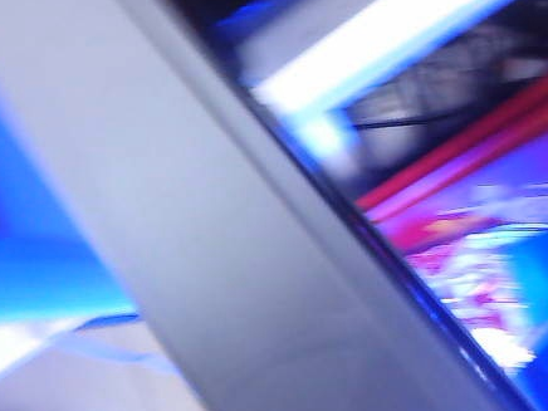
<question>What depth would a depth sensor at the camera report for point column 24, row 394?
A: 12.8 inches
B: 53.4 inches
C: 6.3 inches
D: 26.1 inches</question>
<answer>B: 53.4 inches</answer>
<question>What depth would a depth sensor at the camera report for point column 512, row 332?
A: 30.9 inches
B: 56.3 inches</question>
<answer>A: 30.9 inches</answer>
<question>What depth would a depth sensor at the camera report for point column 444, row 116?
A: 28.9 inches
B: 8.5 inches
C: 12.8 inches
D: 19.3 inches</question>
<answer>A: 28.9 inches</answer>
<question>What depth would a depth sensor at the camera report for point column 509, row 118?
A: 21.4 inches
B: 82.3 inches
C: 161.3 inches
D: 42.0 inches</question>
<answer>A: 21.4 inches</answer>
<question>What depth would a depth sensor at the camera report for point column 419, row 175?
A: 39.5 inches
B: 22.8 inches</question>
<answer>B: 22.8 inches</answer>
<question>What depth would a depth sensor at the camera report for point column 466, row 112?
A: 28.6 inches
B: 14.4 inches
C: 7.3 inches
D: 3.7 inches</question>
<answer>A: 28.6 inches</answer>
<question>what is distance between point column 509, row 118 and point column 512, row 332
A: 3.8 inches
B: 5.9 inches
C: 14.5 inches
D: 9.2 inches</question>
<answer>C: 14.5 inches</answer>
